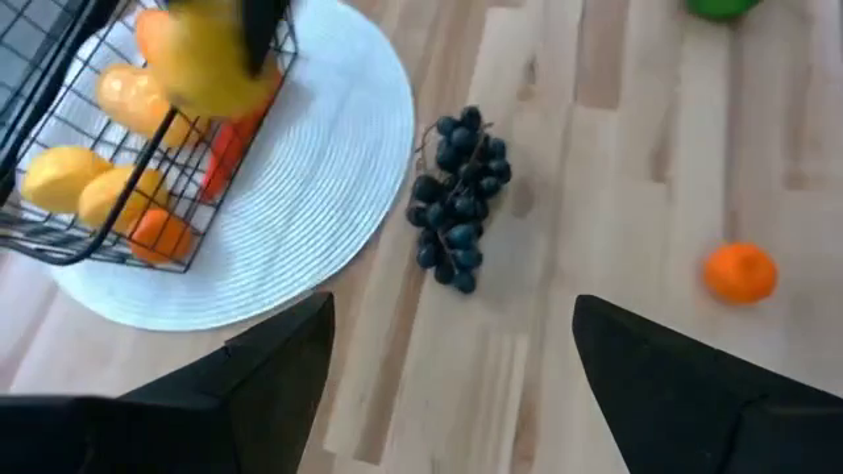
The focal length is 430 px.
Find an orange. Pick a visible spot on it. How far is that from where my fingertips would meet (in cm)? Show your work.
Where the fingertips would meet: at (464, 315), depth ≈ 11.0 cm
Orange: at (739, 270), depth ≈ 29.5 cm
Forward = object depth − fingertip depth = 29.5 − 11.0 = 18.5 cm
Right of the fingertips ≈ 21.0 cm
Down from the fingertips ≈ 0.2 cm
Total distance = √(forward² + right² + down²) = √(18.5² + 21.0² + 0.2²) = 28.0 cm
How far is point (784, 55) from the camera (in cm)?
38.4
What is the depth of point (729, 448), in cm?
6.1
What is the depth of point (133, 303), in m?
0.36
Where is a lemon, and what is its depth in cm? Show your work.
Location: (66, 166)
Edges: (37, 206), (84, 149)
Apparent size = √((84 − 37)² + (206 − 149)²) = 74 px
Physical size ≈ 6.1 cm
Depth = focal length × physical size / apparent size = 430 × 6.1 / 74 = 35.4 cm
